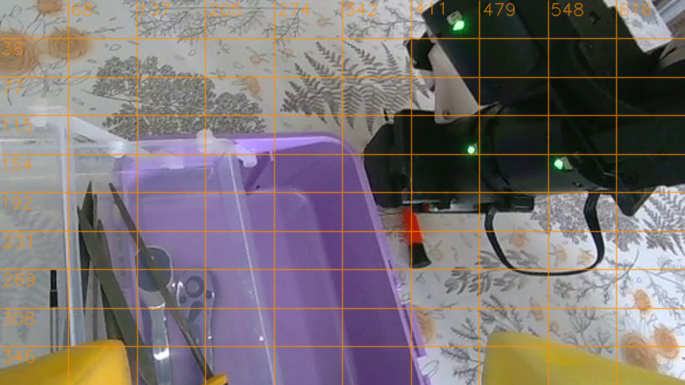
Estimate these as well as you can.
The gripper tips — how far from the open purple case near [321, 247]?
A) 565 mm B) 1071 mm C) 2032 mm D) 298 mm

D

